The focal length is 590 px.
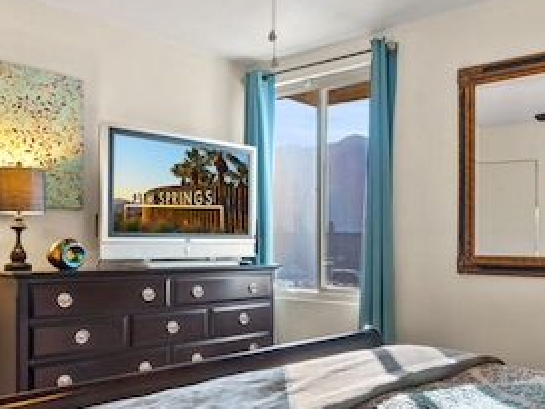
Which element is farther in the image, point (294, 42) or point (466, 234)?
point (294, 42)

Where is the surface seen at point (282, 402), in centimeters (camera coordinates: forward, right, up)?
(150, 3, -51)

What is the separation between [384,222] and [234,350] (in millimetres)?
1203

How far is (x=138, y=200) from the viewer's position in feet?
11.8

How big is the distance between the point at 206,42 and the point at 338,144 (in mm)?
1124

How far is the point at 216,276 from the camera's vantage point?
3548 mm

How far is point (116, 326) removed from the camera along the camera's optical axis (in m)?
3.13

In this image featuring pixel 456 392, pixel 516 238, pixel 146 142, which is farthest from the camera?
pixel 146 142

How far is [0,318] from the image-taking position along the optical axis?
3.01 meters

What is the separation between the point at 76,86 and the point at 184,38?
0.81 meters

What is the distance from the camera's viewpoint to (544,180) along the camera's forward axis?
2.99m

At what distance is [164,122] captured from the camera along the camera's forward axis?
4.18m

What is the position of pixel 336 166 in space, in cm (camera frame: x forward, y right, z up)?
(421, 47, 26)

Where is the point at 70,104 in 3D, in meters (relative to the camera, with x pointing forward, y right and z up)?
(3.73, -1.16, 0.57)

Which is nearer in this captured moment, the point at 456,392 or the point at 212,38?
the point at 456,392

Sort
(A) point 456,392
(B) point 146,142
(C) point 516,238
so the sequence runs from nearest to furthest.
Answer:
1. (A) point 456,392
2. (C) point 516,238
3. (B) point 146,142

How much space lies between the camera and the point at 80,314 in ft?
9.92

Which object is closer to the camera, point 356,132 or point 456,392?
point 456,392

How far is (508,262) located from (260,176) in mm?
1934

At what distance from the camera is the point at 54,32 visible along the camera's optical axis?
12.1ft

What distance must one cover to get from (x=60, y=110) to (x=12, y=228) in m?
0.76

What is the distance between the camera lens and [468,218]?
10.6 feet

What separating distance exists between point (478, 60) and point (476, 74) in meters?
0.08
